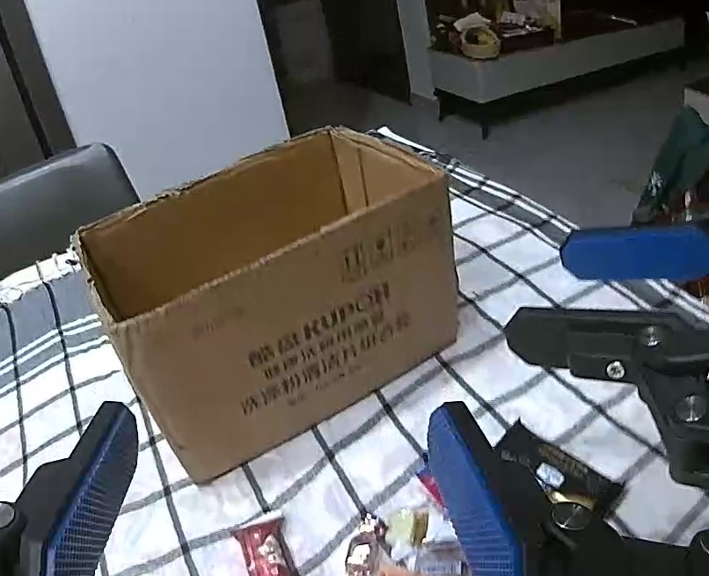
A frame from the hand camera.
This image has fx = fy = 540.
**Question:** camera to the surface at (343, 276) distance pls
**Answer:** 33.1 cm

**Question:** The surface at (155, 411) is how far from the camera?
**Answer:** 30.3 cm

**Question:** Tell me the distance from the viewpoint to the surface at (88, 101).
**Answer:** 124.9 cm

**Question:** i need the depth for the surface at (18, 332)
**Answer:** 54.0 cm

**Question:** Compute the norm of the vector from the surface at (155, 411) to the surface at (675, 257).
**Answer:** 28.1 cm

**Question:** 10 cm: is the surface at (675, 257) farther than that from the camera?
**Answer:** yep

